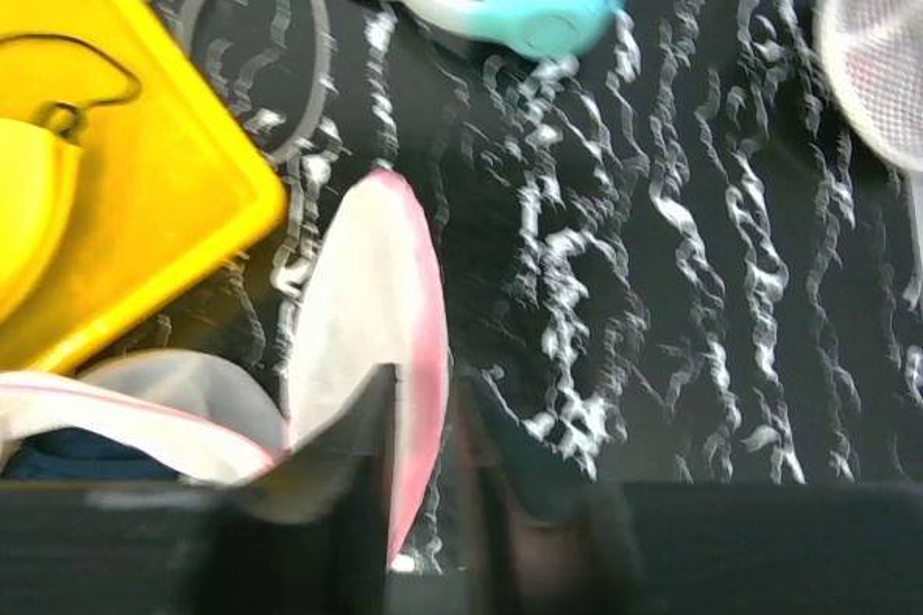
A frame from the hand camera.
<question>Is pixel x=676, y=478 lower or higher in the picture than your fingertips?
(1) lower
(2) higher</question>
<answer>(1)</answer>
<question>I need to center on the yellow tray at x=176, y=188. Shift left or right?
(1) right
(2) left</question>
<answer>(2)</answer>
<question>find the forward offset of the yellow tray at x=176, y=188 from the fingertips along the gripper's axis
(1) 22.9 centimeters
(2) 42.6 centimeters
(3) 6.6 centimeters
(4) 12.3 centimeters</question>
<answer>(1)</answer>
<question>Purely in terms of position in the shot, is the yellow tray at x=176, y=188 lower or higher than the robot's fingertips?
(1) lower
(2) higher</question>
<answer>(2)</answer>
